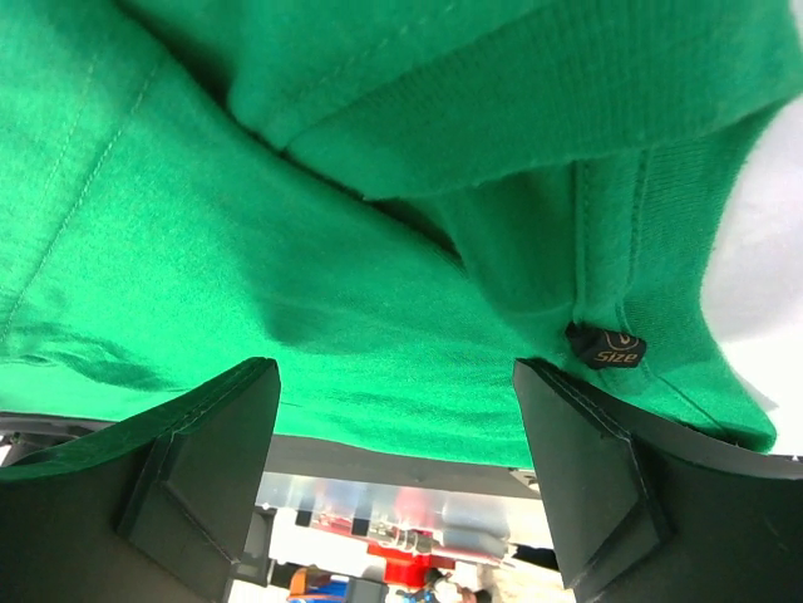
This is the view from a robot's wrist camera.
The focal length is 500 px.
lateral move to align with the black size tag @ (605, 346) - Right by 5 cm
